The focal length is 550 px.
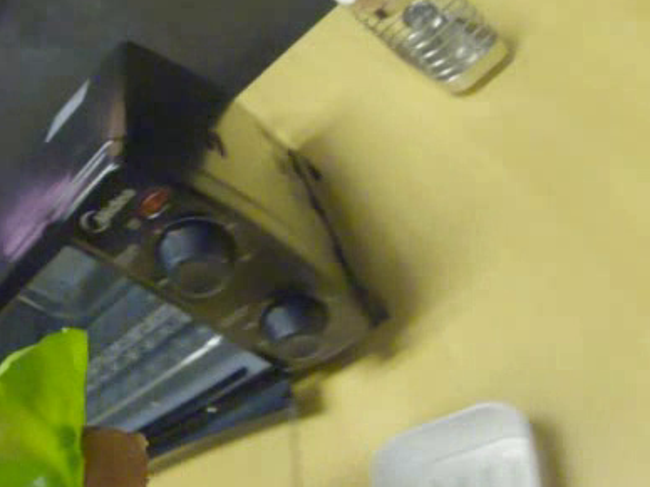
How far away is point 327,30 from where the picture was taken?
2.086 ft

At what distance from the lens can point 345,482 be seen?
0.294 metres

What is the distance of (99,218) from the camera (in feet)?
0.735

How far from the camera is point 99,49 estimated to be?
2.011ft

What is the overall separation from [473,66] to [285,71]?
307 mm

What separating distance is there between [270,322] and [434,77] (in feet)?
0.937

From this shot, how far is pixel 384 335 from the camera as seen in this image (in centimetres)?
34.7

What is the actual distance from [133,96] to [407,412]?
0.249 meters

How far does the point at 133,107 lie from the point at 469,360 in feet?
0.767

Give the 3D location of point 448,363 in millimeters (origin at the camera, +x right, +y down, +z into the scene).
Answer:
(75, 72, 306)

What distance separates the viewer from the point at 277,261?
0.260 metres

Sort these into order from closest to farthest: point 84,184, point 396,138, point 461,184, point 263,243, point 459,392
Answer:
1. point 84,184
2. point 263,243
3. point 459,392
4. point 461,184
5. point 396,138

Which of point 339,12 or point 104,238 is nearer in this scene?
point 104,238

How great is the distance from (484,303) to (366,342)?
0.087m

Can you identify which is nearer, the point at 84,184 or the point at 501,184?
the point at 84,184

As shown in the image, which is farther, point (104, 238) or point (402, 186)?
point (402, 186)

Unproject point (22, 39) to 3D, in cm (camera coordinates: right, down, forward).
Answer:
(-33.1, -31.2, 57.2)

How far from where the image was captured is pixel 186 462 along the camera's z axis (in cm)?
37.7

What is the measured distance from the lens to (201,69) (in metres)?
0.668

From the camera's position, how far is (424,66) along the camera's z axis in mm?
427

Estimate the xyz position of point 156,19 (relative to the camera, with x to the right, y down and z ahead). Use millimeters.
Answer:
(-167, -321, 608)

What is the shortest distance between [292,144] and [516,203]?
0.274 m

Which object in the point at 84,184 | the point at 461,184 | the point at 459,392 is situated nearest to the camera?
the point at 84,184
